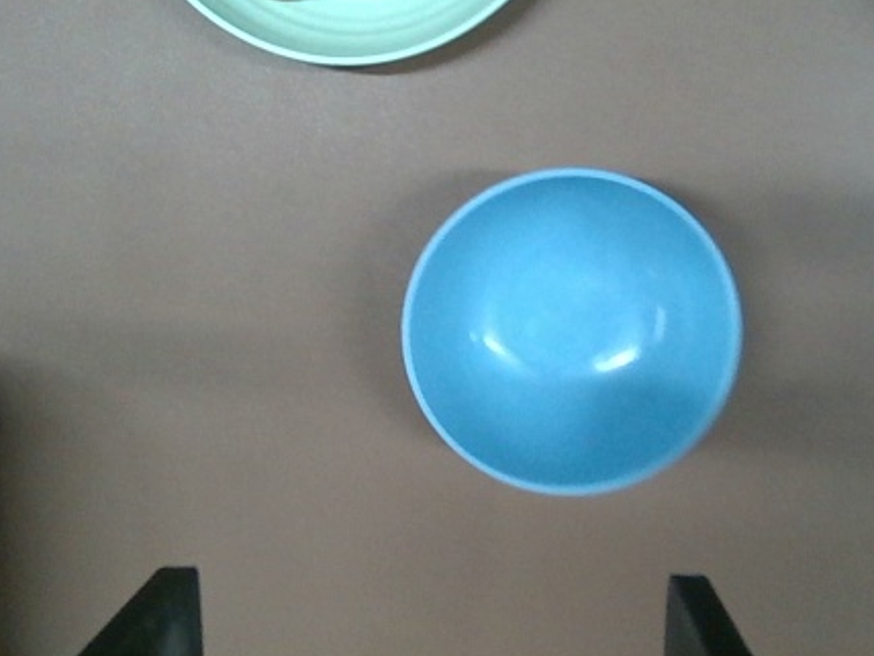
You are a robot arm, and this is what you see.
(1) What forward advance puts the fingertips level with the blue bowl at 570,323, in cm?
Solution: 20.1cm.
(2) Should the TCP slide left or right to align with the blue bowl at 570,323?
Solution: Right.
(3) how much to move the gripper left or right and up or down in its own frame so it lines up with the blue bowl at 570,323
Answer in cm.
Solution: 4.9cm to the right / 4.2cm up.
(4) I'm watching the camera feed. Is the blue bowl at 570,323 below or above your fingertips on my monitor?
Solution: Above.
